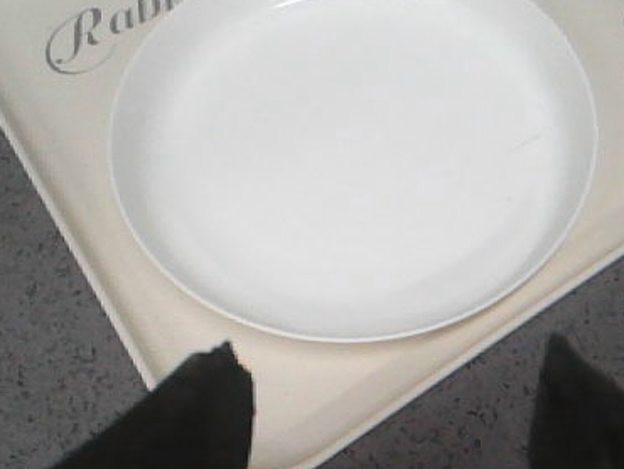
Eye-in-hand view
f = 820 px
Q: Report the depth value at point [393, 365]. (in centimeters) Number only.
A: 28.3
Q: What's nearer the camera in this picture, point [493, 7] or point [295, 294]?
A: point [295, 294]
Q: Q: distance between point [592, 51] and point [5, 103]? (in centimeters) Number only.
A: 24.4
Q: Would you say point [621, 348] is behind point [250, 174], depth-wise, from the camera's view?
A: No
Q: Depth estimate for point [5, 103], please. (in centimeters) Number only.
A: 35.1
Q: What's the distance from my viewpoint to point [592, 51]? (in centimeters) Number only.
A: 34.2
